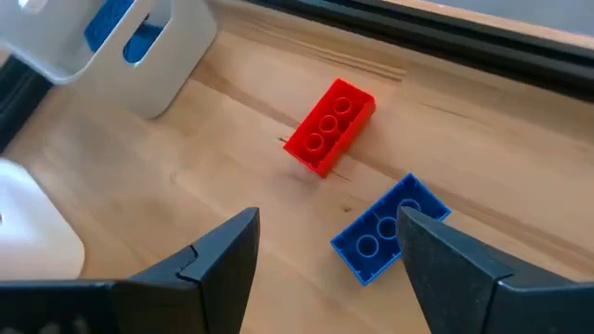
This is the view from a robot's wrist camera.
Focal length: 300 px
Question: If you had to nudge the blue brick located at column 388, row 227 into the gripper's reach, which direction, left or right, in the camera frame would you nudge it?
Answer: left

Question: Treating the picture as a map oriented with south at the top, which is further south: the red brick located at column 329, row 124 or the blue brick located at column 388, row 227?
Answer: the red brick

